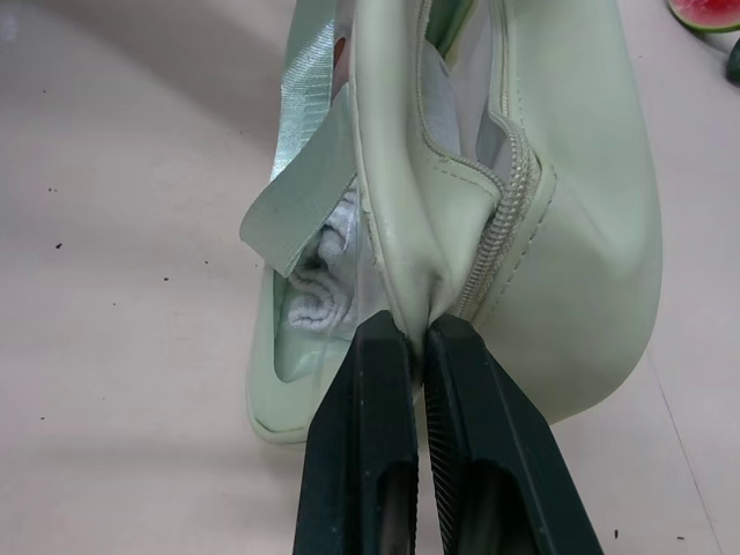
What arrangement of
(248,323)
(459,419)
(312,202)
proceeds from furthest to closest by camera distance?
(248,323)
(312,202)
(459,419)

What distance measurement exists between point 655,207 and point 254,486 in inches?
6.79

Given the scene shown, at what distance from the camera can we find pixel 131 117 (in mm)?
244

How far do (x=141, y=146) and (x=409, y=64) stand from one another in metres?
0.191

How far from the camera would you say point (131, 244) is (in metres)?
0.214

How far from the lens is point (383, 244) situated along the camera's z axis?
0.087 meters

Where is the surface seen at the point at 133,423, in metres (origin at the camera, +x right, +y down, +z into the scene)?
(-0.094, 0.060, 0.184)

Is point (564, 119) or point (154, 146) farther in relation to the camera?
point (154, 146)

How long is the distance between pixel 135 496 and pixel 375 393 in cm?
15.4

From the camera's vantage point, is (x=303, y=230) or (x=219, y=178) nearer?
(x=303, y=230)

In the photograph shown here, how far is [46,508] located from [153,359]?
0.207ft

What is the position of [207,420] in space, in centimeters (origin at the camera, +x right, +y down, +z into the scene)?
(-6.6, 6.1, 19.2)

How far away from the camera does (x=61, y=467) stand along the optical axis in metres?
0.171

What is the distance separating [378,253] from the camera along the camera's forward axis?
8.8 centimetres

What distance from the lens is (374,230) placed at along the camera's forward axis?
0.089 metres

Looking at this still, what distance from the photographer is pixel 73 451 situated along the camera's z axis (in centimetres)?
17.4

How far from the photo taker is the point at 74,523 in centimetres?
16.5

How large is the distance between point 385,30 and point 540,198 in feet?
0.154

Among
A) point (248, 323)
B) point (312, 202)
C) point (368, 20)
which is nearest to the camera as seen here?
point (368, 20)

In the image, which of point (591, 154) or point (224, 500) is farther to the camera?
point (224, 500)

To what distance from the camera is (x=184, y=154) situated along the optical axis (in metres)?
0.244

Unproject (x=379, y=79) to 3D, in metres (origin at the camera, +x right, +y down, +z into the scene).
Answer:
(0.003, -0.040, 0.093)

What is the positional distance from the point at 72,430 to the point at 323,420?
0.519ft
